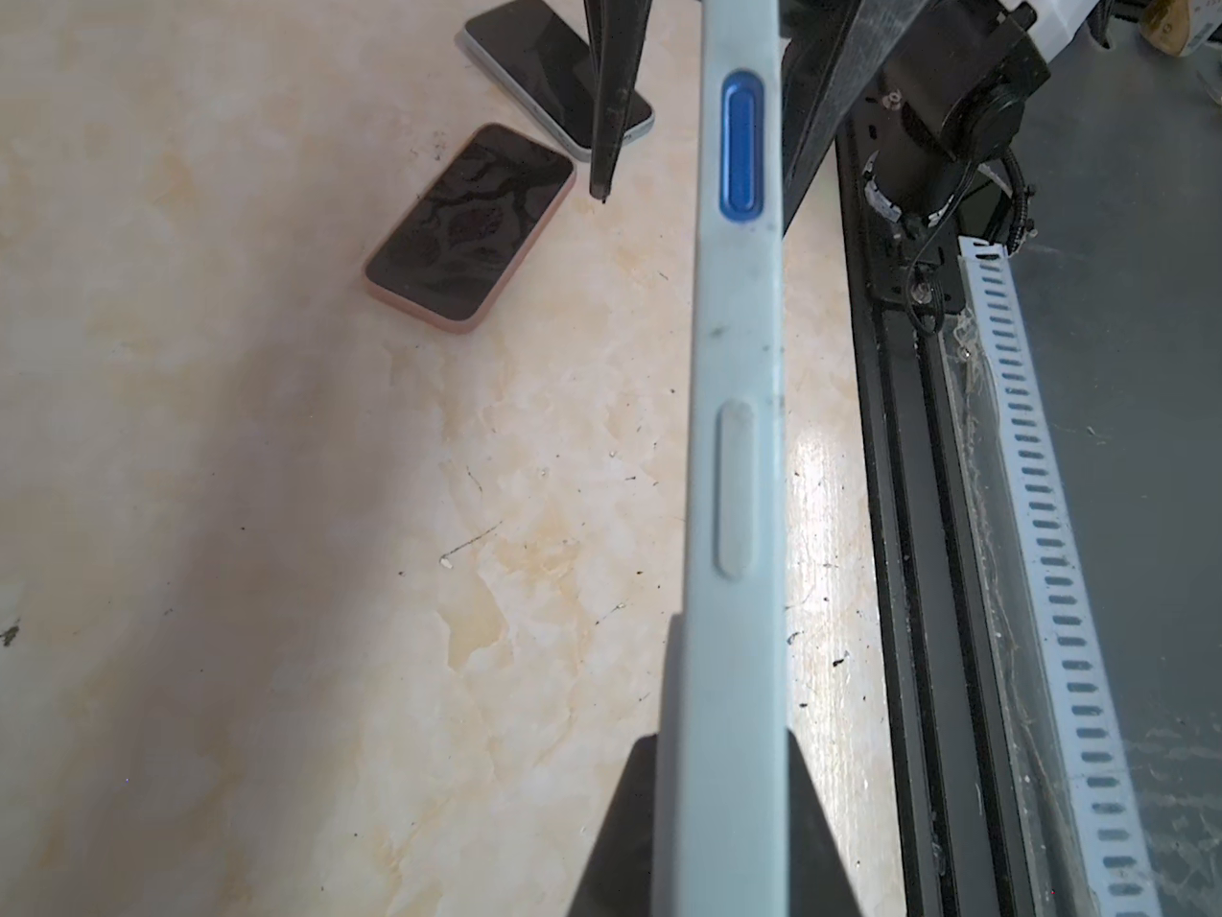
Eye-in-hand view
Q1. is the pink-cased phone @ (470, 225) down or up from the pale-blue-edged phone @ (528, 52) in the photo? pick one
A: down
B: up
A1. A

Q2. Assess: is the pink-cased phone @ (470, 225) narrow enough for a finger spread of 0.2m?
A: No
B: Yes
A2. B

